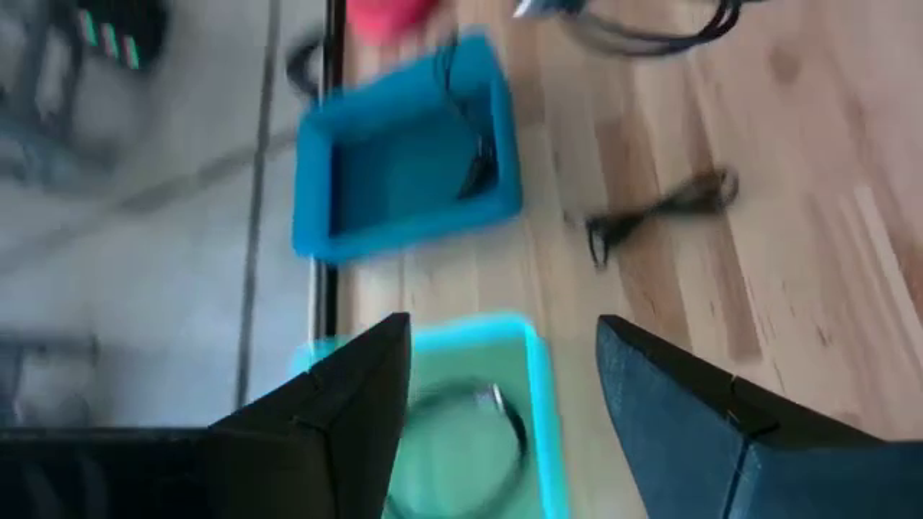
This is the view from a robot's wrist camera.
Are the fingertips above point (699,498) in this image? yes
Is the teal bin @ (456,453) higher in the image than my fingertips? no
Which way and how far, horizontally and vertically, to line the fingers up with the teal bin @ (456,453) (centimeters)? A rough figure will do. left by 2 cm and down by 25 cm
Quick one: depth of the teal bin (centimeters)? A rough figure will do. 42 cm
